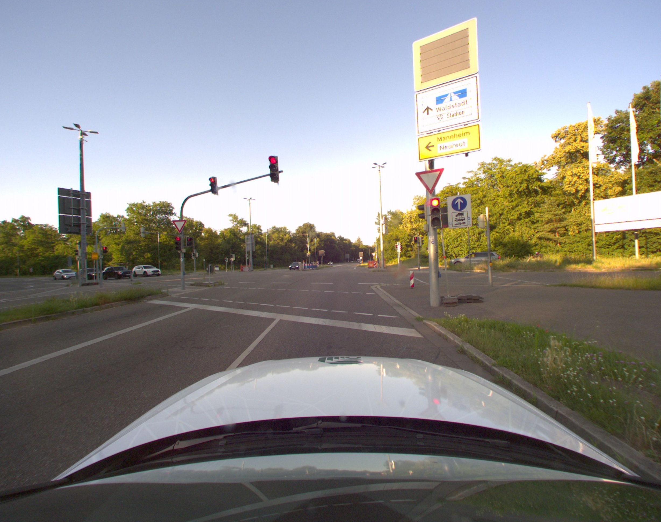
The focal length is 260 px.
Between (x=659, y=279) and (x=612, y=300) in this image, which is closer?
(x=612, y=300)

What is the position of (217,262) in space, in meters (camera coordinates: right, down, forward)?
(-29.80, 0.45, 69.30)

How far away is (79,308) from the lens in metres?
8.49

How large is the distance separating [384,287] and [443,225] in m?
5.60

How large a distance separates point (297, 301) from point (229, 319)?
2.88m

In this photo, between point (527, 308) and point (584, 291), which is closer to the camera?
point (527, 308)

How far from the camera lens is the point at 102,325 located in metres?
6.55

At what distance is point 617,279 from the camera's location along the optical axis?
9.36 metres

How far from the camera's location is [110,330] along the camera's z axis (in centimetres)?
610

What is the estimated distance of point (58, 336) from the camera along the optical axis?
5.64 meters

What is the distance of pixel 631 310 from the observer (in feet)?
18.8

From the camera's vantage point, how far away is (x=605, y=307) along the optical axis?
615 cm

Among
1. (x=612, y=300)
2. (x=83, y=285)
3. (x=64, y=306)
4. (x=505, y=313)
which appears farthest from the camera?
(x=83, y=285)

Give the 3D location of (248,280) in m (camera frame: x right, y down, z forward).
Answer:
(-6.67, 1.54, 21.41)

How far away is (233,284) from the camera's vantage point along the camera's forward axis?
17.8 metres

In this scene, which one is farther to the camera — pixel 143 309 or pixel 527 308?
pixel 143 309

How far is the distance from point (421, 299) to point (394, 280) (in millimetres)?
6982

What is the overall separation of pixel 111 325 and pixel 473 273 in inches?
759

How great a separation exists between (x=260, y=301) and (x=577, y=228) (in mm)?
43646

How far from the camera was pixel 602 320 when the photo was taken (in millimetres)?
5189

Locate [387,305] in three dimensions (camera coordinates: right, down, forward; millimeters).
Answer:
(1785, 1376, 8090)

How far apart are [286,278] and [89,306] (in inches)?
494

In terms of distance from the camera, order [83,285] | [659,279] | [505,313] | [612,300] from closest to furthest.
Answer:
[505,313]
[612,300]
[659,279]
[83,285]
